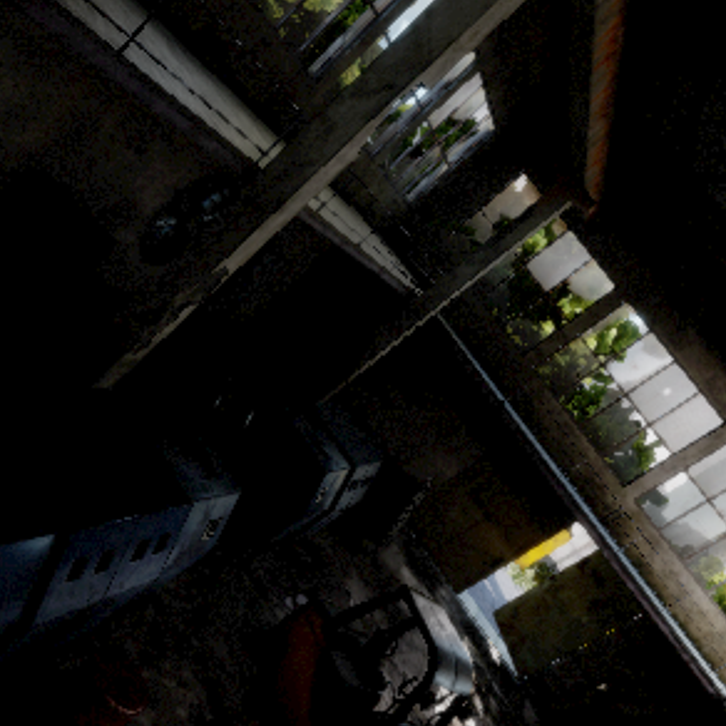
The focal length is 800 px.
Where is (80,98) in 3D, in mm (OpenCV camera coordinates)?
(-3603, -3239, 10382)

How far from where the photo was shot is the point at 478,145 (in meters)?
21.8

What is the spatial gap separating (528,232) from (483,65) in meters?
3.35

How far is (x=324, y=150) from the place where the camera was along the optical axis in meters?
9.25

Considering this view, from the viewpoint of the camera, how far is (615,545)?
20191mm

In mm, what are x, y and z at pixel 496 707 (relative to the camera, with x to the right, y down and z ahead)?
(3069, 8013, 18097)

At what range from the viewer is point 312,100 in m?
14.4

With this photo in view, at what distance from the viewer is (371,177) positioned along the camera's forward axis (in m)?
18.8

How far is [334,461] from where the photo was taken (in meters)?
13.2

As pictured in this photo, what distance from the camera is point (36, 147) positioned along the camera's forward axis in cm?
1046

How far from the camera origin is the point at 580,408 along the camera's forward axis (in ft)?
148

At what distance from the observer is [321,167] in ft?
30.3

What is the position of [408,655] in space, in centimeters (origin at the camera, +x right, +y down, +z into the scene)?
(92, 587, 1553)
